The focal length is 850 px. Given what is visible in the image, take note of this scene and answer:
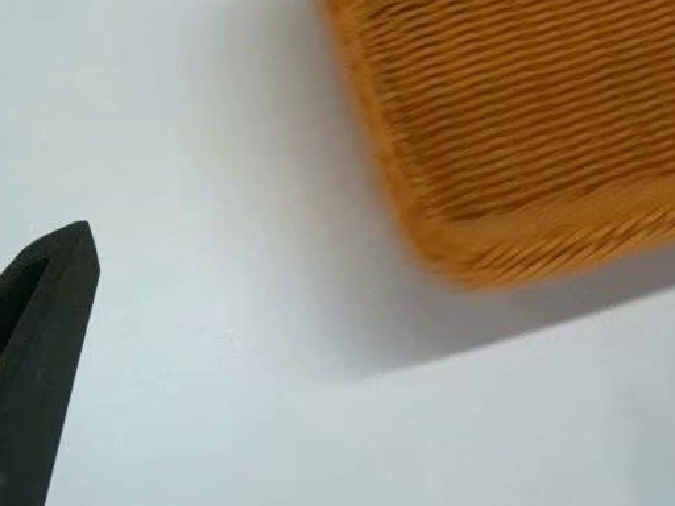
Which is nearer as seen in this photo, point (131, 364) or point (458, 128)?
point (131, 364)

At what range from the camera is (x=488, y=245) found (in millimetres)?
327

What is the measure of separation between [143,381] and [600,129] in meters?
0.259

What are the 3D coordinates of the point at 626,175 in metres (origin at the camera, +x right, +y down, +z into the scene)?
(0.148, -0.039, 0.431)

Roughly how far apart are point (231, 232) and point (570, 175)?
0.562 ft

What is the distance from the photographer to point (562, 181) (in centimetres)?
42.6

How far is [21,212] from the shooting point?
1.287 feet

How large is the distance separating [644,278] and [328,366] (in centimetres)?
16.9

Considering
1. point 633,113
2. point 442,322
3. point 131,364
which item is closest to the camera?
point 131,364

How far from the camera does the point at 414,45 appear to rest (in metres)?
0.432

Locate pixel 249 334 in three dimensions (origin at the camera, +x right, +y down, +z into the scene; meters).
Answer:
(-0.040, 0.038, 0.395)

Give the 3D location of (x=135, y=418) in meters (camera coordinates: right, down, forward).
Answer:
(-0.090, 0.074, 0.378)

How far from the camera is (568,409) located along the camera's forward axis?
0.409m

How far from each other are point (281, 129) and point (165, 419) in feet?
0.492

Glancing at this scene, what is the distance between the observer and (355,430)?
391 mm

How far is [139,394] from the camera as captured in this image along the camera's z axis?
381 mm

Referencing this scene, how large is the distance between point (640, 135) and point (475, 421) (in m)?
0.172

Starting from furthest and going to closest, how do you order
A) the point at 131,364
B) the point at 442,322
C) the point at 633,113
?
1. the point at 633,113
2. the point at 442,322
3. the point at 131,364

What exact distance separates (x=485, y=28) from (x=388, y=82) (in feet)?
0.202

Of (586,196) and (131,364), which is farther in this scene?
(586,196)

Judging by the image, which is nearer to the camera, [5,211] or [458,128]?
[5,211]

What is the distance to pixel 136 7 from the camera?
1.396 ft

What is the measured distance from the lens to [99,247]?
39.4 cm
